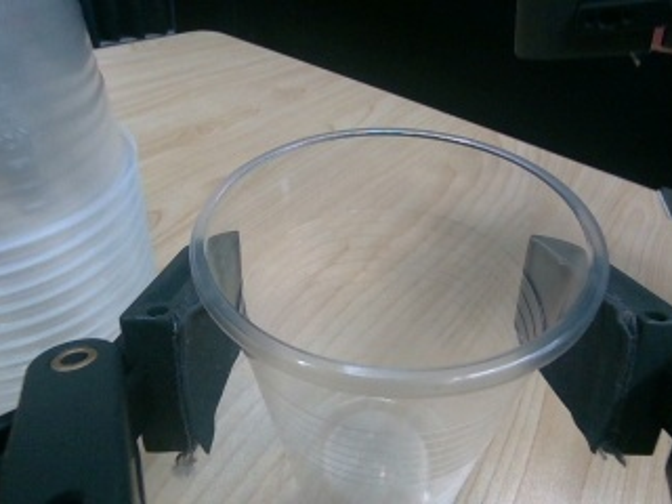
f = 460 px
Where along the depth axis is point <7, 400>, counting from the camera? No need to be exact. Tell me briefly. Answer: The estimated depth of point <7, 400> from the camera is 11 centimetres.
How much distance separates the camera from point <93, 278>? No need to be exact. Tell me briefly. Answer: Measured from the camera, point <93, 278> is 11 centimetres away.
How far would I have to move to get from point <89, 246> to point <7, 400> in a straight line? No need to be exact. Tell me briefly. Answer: The distance separating point <89, 246> and point <7, 400> is roughly 4 centimetres.
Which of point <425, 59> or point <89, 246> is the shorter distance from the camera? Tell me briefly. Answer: Checking point <425, 59> against point <89, 246>, the one with less depth is point <89, 246>.
